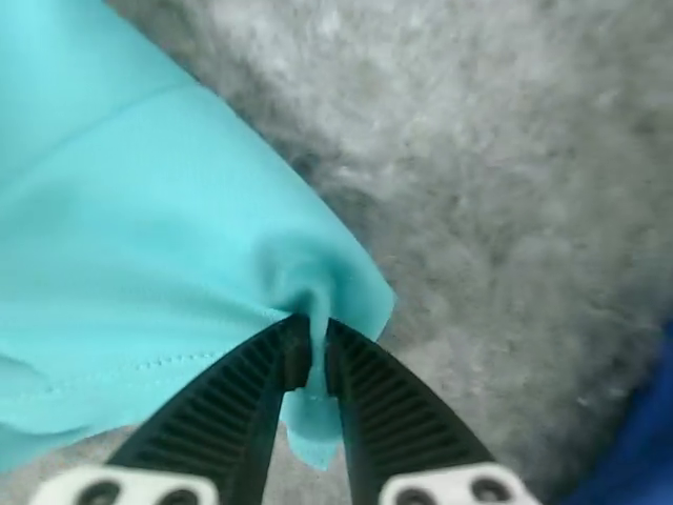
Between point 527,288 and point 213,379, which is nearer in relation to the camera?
point 213,379

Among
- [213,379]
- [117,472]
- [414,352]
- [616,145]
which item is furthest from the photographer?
[414,352]

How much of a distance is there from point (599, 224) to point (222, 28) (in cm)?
11.0

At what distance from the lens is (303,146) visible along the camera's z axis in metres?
0.121

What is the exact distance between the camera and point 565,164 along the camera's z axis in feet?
0.411

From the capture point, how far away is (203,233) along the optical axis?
0.119 metres

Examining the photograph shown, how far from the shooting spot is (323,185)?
125 millimetres

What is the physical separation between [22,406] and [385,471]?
11.4 centimetres

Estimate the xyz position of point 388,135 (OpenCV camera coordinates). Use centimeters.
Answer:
(1.1, -3.0, 12.1)

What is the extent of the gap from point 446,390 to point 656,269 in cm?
7.1

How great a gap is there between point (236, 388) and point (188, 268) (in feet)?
0.133

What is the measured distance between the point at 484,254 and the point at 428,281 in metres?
0.017

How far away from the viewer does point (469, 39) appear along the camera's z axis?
0.371 ft

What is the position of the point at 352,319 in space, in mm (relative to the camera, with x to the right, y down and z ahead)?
(2, 18, 130)

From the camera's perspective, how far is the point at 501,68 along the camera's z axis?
0.116m

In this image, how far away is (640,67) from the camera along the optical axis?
11.7 centimetres

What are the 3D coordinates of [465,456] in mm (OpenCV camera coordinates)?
(20, 35, 82)

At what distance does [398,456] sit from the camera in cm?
8.5

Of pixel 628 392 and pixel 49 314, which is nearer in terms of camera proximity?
pixel 49 314

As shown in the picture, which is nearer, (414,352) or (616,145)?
(616,145)

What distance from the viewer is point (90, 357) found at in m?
0.133

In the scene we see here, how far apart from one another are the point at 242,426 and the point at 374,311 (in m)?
0.055

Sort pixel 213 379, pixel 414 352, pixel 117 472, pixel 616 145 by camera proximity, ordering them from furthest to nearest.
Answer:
pixel 414 352 → pixel 616 145 → pixel 213 379 → pixel 117 472
